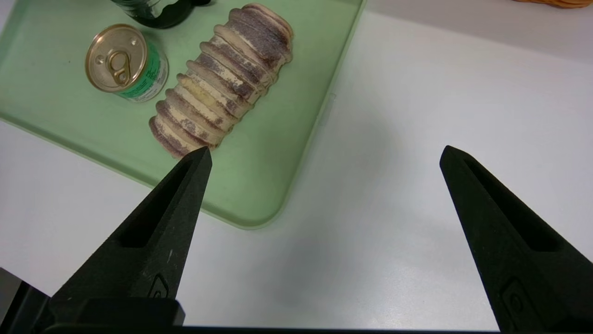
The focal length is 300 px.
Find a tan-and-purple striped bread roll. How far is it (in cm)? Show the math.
Position in the image: (229, 77)
Edges: (195, 59), (251, 108)
Apparent size = √((251 - 195)² + (108 - 59)²) = 74 px
True size ≈ 6.1 cm
Distance from the camera = focal length × true size / apparent size = 300 × 6.1 / 74 = 24.7 cm
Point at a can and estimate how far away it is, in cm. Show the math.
Position in the image: (126, 65)
Edges: (117, 94), (138, 30)
Apparent size = √((138 - 117)² + (94 - 30)²) = 67 px
True size ≈ 6.2 cm
Distance from the camera = focal length × true size / apparent size = 300 × 6.2 / 67 = 27.8 cm
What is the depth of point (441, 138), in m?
0.249
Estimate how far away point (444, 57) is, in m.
0.258
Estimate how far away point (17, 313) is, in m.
0.430
